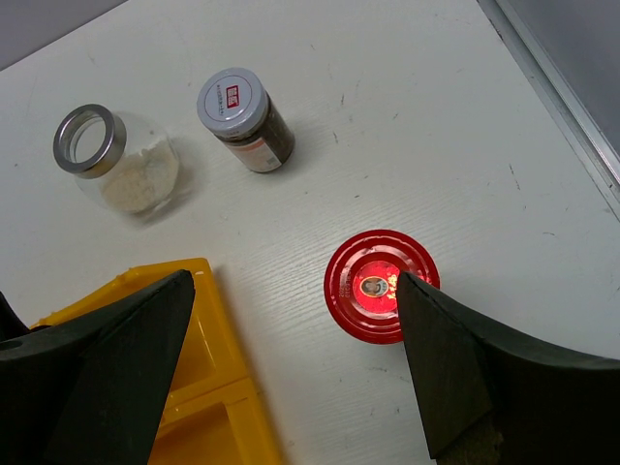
What is the longest dimension of the silver-lidded jar @ <237, 110> (cm)?
Around 10 centimeters
Tell me how wide the silver-lidded jar @ <237, 110> is. Answer in cm.
Around 6 centimeters
